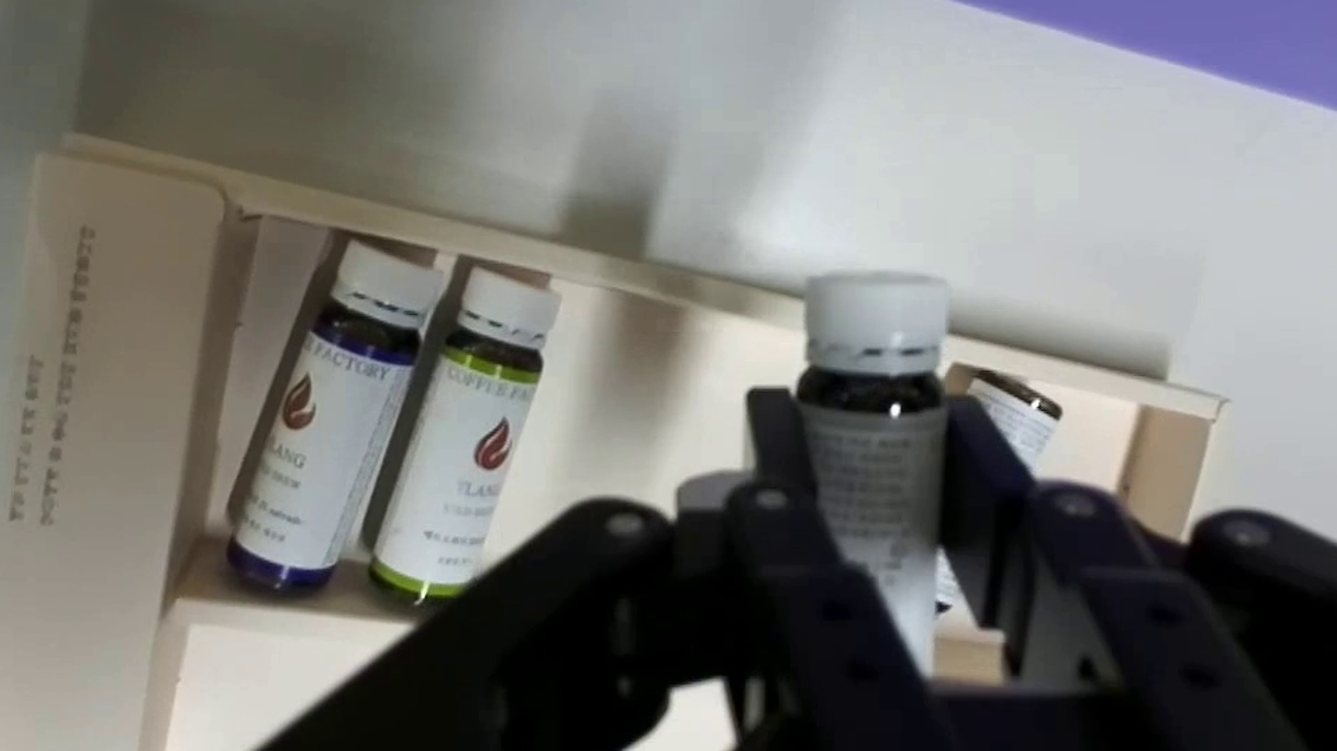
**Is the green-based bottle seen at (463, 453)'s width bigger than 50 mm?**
No.

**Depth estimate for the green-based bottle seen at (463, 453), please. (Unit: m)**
0.226 m.

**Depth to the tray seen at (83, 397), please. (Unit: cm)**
20.3 cm.

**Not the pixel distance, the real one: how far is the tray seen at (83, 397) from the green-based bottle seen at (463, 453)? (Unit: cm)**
7.5 cm.

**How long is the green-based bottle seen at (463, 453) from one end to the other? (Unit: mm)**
75 mm.

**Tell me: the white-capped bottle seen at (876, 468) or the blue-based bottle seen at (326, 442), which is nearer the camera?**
The white-capped bottle.

